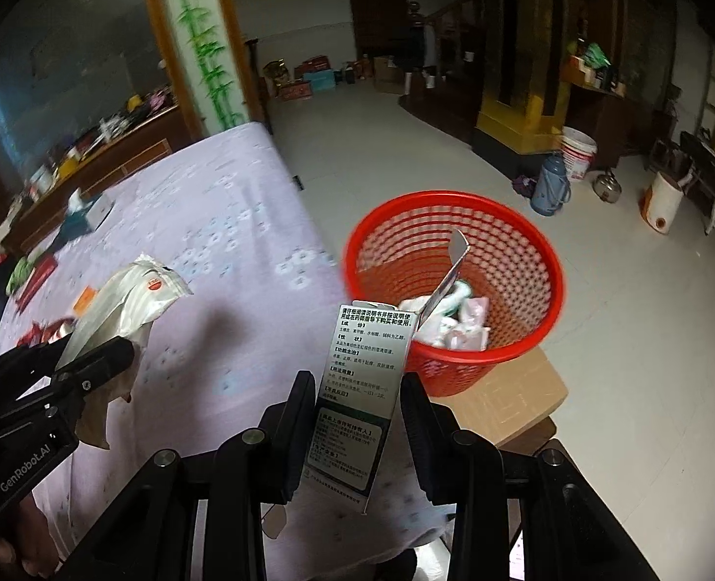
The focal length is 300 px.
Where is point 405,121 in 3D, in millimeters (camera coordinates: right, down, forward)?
(444, -1560, 2434)

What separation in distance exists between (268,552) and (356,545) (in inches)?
2.40

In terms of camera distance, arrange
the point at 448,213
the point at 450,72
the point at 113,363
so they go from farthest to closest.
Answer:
the point at 450,72
the point at 448,213
the point at 113,363

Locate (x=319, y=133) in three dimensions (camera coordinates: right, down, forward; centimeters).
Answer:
(-33.9, -140.2, 241.1)

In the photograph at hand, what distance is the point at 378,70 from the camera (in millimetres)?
2940

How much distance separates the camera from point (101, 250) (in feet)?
1.368

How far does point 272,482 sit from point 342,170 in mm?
2035

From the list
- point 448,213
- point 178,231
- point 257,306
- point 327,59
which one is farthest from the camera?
point 327,59

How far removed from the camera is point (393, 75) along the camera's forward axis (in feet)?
9.309

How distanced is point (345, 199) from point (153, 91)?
1.196 metres

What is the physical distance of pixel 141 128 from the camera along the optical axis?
79.9cm

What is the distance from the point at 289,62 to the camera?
340.6cm

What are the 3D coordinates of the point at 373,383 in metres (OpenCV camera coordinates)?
(0.006, 0.032, 0.099)

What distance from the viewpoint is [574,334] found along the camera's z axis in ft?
3.309

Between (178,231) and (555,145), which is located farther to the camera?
(555,145)

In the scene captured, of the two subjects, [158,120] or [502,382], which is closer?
[502,382]

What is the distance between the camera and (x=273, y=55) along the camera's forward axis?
10.596 feet

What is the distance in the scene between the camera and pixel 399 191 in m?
1.685

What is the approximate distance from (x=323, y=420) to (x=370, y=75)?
4.803 metres

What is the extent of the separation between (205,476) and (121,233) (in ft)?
1.901

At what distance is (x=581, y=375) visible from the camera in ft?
2.949

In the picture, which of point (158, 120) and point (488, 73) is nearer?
point (158, 120)

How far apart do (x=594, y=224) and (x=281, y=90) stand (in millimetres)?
3916
